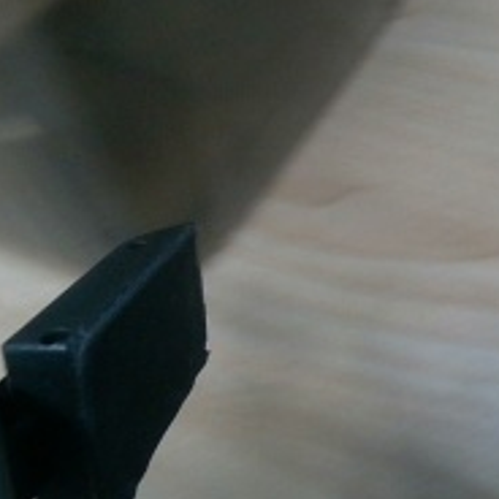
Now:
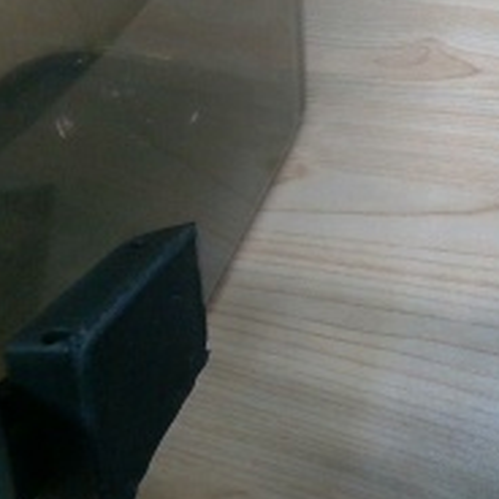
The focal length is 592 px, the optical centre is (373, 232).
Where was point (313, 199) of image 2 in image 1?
[425, 34]
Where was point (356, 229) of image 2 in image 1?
[459, 55]
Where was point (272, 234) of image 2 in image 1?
[394, 51]
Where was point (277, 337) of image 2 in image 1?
[401, 112]
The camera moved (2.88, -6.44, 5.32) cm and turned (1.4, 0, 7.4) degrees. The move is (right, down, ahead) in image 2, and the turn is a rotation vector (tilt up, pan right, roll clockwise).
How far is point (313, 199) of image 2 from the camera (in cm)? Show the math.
Same point in image 1: (425, 34)
Lens distortion: small
Without the rotation = (425, 34) rotated by (-1.4, 0, -7.4) degrees = (400, 45)
Parallax in y = 45 − 199 = -154 px
Pixels from centre = 45 − 232 = -187 px
Depth = (focal length × move down − pixels from centre × move ahead) / parallax = (592 × (-6.44) − (-187) × 5.32) / (-154) = (-3812.48 − (-994.84)) / (-154) = -2817.64 / (-154) = 18.3 cm
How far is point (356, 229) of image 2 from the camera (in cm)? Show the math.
Same point in image 1: (459, 55)
Lens distortion: small
Without the rotation = (459, 55) rotated by (-1.4, 0, -7.4) degrees = (436, 61)
Parallax in y = 61 − 229 = -168 px
Pixels from centre = 61 − 232 = -171 px
Depth = (focal length × move down − pixels from centre × move ahead) / parallax = (592 × (-6.44) − (-171) × 5.32) / (-168) = (-3812.48 − (-909.72)) / (-168) = -2902.76 / (-168) = 17.3 cm
